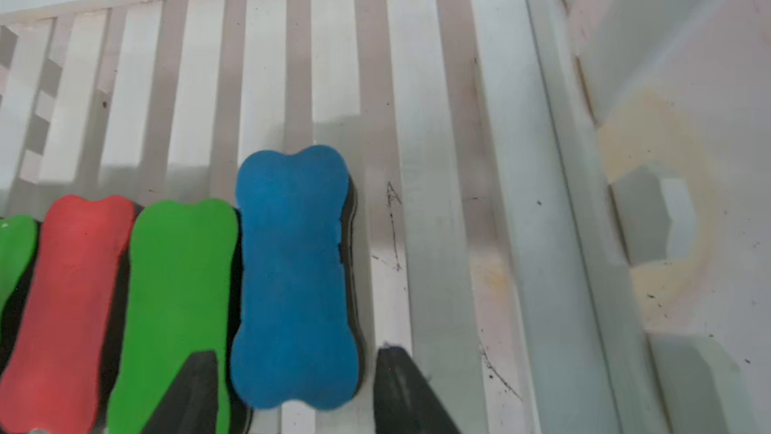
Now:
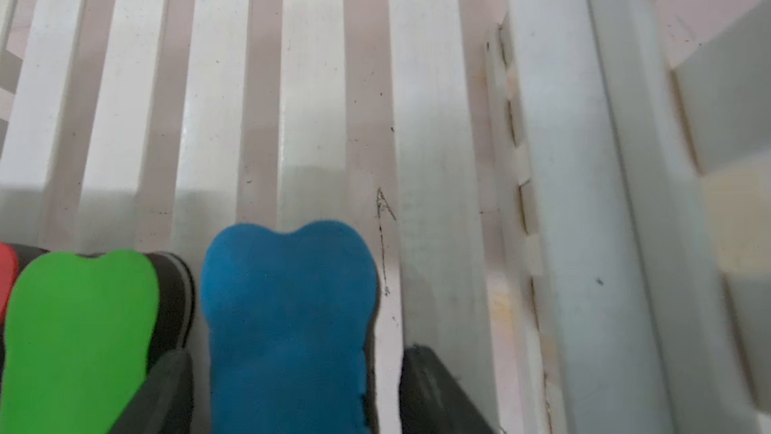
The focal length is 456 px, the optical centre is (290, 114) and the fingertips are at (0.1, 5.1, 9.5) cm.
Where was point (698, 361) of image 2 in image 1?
[595, 240]
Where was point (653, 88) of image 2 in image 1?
[565, 69]
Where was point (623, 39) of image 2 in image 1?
[549, 41]
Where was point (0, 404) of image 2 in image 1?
[128, 301]
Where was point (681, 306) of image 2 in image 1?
[586, 209]
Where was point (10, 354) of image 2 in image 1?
[133, 269]
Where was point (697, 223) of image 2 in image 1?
[592, 154]
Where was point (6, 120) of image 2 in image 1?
[105, 120]
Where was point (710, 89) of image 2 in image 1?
[596, 62]
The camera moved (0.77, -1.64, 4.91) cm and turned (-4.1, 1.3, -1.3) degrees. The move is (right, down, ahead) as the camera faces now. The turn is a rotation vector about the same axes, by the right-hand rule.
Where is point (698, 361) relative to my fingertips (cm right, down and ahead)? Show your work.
In image 1: (595, 240)
Lens distortion: small
With the camera's turn undone = (595, 240) rotated by (4.1, -1.3, 1.3) degrees = (573, 210)
Disparity in y = 210 - 361 = -151 px
Pixels from centre = 210 - 114 = 96 px
Depth = (focal length * move down - pixels from centre * move ahead) / disparity = (456 * (-1.64) - 96 * 4.91) / (-151) = (-747.84 - 471.36) / (-151) = -1219.2 / (-151) = 8.1 cm
Right of the camera ≈ 7.3 cm
Down from the camera ≈ 4.1 cm
From the fingertips = (right, down, depth) - fingertips = (7.3, 4.1, 8.1) - (0.1, 5.1, 9.5) = (7.2, -1.0, -1.4) cm
Would the fingertips close on that exact spot? no
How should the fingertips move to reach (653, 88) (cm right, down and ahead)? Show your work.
In image 1: (565, 69)
Lens distortion: small
With the camera's turn undone = (565, 69) rotated by (4.1, -1.3, 1.3) degrees = (555, 43)
Disparity in x = 555 - 653 = -98 px
Pixels from centre = 555 - 290 = 265 px
Depth = (focal length * move right - pixels from centre * move ahead) / disparity = (456 * 0.77 - 265 * 4.91) / (-98) = (351.12 - 1301.15) / (-98) = -950.03 / (-98) = 9.7 cm
Right of the camera = (x - centre x) * depth / focal length = (653 - 290) * 9.7 / 456 = 7.7 cm
Down from the camera = (y - centre y) * depth / focal length = (88 - 114) * 9.7 / 456 = -0.6 cm
From the fingertips = (right, down, depth) - fingertips = (7.7, -0.6, 9.7) - (0.1, 5.1, 9.5) = (7.6, -5.7, 0.2) cm
Would the fingertips close on that exact spot? no
